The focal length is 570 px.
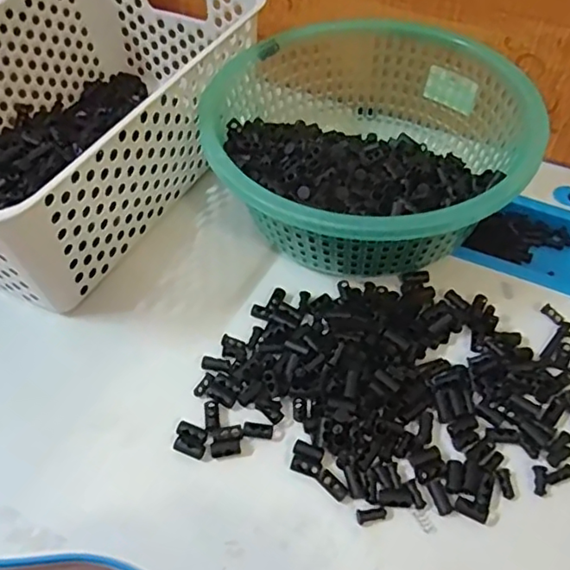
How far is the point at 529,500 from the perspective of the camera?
0.322 metres

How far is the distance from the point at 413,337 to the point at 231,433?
133 mm

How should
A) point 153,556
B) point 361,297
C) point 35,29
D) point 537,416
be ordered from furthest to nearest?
point 35,29, point 361,297, point 537,416, point 153,556

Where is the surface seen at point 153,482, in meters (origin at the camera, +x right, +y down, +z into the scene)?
(-0.077, 0.115, 0.332)

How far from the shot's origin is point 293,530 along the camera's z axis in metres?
0.315

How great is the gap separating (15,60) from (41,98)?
0.038m

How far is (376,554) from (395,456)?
0.056 metres

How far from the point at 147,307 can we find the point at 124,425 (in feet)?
0.296

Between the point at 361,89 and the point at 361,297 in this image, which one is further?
the point at 361,89

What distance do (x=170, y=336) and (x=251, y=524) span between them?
139mm

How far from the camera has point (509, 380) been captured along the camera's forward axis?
0.361 m

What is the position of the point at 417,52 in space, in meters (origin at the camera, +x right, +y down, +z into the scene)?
(0.113, -0.198, 0.488)

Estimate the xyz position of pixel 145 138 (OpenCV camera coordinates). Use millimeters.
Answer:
(-95, -100, 391)

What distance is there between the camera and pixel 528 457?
13.20 inches

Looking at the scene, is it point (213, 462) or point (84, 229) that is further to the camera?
point (84, 229)

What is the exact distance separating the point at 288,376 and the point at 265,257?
11.1 cm

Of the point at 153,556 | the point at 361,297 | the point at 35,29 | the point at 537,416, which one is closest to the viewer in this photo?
the point at 153,556

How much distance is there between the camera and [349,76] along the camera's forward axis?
0.516 metres

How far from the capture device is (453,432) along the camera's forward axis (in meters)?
0.344

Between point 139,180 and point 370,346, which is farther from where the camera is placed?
point 139,180

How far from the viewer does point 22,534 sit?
1.042 feet

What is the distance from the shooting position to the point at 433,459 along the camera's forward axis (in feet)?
1.094

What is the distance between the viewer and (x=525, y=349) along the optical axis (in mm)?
380
